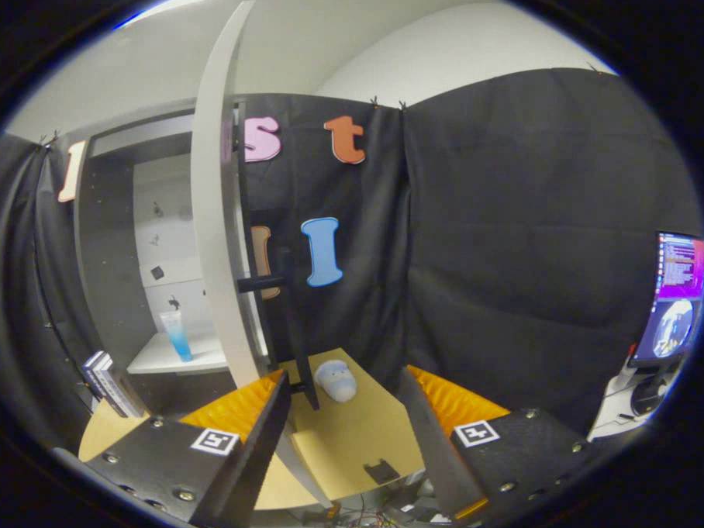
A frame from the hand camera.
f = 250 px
How far does pixel x=284, y=205 lie from the point of view of this shot? Reply in plain English. -> Depth: 74.3cm.
How far away from the viewer does pixel x=172, y=308 sit? Reply in plain English. -> I'd estimate 58.9cm.
From pixel x=270, y=208, how far is pixel x=172, y=308? Reply in plain English. -> Roughly 45.6cm in a straight line.
What's the camera depth reading for pixel x=238, y=416? Reply in plain English. -> Maybe 8.1cm.
Tell me the distance from the camera to pixel x=270, y=208. Reply in plain English. -> It's about 72.7cm away.
How much distance lies between pixel x=238, y=416 and pixel x=284, y=205, point to point? Reply in plain English. -> That's roughly 73.6cm.
